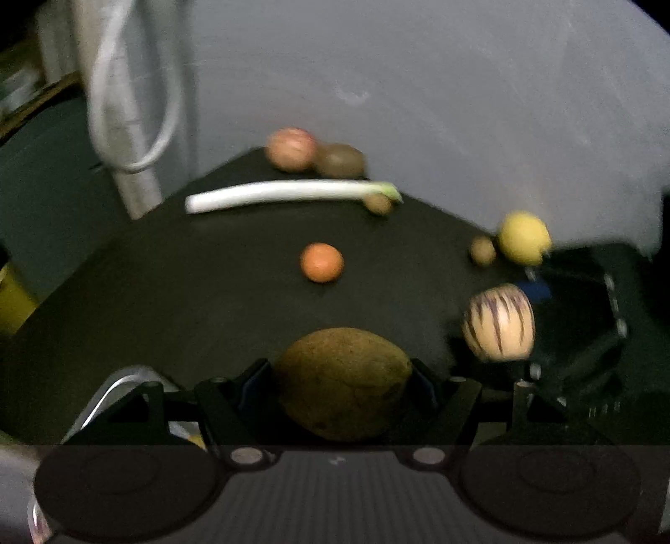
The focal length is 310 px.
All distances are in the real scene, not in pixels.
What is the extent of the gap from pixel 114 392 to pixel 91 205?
0.899 meters

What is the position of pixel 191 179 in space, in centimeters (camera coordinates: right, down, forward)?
(-34.6, -25.6, 63.6)

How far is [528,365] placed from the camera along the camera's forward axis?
0.153 metres

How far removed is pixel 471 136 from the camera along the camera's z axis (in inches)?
10.97

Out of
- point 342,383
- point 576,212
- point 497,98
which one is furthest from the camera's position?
point 576,212

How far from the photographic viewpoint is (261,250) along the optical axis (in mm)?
298

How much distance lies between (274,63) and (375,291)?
33.6 cm

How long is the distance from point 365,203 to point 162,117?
0.481m

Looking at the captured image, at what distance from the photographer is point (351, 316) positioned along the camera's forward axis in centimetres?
25.5

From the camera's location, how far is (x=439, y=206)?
1.181ft

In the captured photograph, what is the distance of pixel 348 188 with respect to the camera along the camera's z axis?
336 mm

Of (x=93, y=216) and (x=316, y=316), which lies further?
(x=93, y=216)

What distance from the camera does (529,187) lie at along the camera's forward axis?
276mm

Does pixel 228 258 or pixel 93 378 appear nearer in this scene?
pixel 93 378

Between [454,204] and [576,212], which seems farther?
[454,204]

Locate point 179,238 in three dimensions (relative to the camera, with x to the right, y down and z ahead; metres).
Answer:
(-0.174, -0.055, 0.304)

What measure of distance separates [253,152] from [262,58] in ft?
0.487

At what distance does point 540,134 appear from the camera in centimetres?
23.1

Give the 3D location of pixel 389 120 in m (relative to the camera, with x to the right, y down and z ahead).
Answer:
(0.056, -0.195, 0.319)

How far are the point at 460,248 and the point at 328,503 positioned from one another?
0.312 metres

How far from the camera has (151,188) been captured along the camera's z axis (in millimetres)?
562

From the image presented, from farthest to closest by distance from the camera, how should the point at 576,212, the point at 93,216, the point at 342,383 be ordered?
the point at 93,216 → the point at 576,212 → the point at 342,383

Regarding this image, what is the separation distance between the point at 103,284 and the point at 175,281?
0.093m
